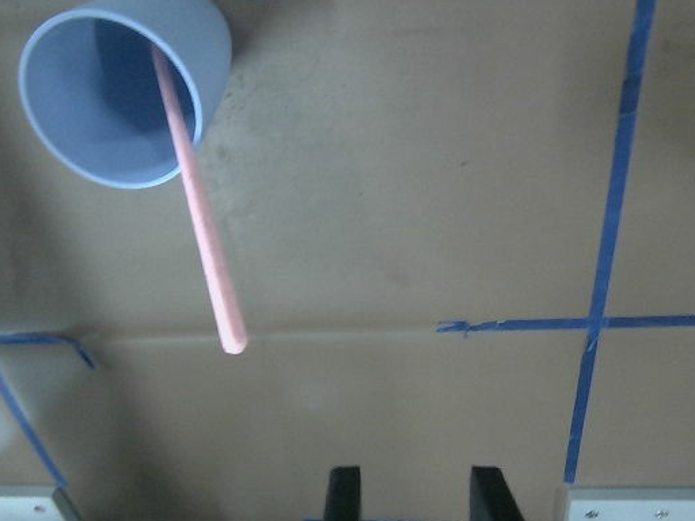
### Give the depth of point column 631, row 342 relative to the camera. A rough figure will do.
Looks like 44 centimeters.

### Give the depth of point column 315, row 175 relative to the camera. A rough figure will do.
Looks like 40 centimeters.

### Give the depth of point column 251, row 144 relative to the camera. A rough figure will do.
Looks like 39 centimeters.

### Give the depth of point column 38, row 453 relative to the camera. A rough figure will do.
Looks like 56 centimeters.

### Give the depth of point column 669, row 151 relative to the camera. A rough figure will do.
Looks like 36 centimeters.

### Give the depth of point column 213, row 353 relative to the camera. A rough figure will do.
Looks like 48 centimeters.

